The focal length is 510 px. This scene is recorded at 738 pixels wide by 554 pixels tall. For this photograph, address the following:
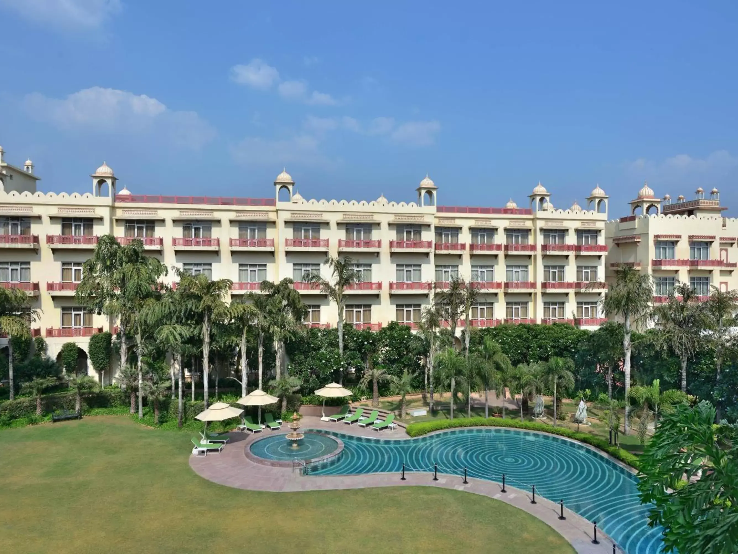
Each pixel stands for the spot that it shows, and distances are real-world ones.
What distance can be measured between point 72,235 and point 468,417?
33.3 meters

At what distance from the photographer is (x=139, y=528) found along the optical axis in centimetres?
1832

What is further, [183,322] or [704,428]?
[183,322]

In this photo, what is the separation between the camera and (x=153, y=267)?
34.3 metres

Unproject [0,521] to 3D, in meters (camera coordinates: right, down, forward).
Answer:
(-13.63, 9.04, 18.76)

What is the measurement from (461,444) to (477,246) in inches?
882

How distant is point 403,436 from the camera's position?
30165mm

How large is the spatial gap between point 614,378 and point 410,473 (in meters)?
20.5

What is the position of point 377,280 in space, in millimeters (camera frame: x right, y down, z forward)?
(793, 287, 45123)

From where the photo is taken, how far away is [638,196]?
50012 mm

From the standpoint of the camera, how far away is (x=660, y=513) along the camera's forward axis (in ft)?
40.8

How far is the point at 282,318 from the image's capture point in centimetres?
3399

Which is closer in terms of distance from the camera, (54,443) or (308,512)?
(308,512)

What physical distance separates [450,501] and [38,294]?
35531 mm

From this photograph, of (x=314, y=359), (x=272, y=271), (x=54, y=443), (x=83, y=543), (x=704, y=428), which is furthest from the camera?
(x=272, y=271)

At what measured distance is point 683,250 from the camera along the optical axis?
4797 cm

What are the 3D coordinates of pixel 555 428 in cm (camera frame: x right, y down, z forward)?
(1116, 908, 3018)

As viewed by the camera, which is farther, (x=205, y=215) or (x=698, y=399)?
(x=205, y=215)

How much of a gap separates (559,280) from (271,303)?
29478 mm

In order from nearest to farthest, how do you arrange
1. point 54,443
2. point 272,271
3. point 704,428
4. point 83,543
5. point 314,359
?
point 704,428 < point 83,543 < point 54,443 < point 314,359 < point 272,271

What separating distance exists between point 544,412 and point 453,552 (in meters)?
19.9

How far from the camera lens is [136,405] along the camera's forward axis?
34.6 m

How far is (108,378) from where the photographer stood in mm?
40407
